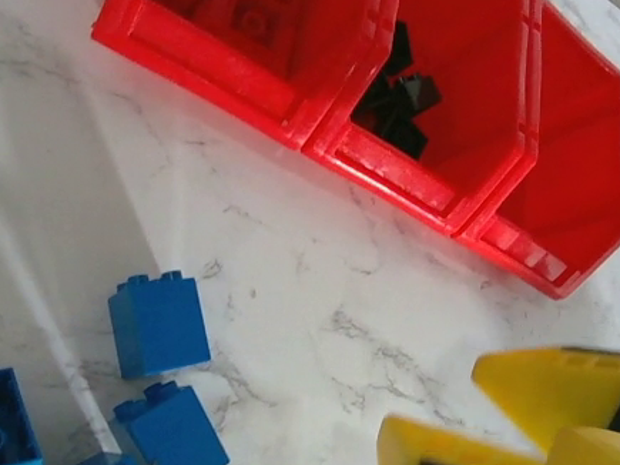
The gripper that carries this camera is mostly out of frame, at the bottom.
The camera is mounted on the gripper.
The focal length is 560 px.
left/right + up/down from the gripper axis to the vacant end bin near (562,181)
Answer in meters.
0.228 to the right and 0.074 down

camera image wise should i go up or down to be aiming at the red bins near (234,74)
up

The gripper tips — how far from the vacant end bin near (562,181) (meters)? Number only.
0.423

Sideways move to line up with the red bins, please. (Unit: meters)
0.018 to the left

